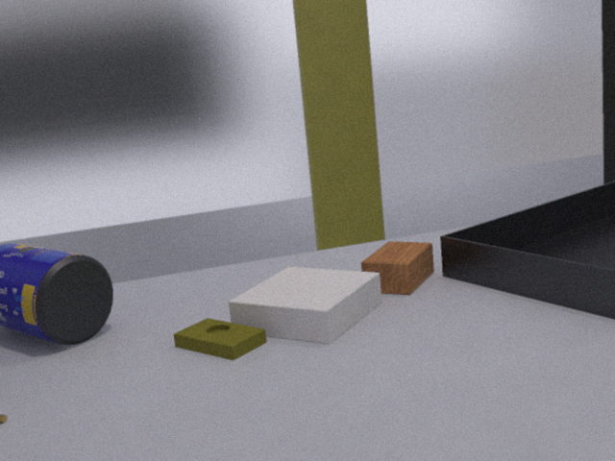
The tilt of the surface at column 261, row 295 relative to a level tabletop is 0°.
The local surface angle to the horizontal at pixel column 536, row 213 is 90°.
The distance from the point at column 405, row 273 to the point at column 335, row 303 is 0.10 m.
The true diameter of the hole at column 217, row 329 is 0.02 m.
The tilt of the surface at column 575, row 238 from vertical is 90°.
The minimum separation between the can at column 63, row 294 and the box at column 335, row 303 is 0.11 m.
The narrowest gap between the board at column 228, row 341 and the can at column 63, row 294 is 0.08 m.
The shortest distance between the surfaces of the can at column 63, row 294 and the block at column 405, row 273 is 0.21 m.
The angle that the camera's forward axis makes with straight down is 76°.
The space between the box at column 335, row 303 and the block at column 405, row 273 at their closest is 0.02 m.
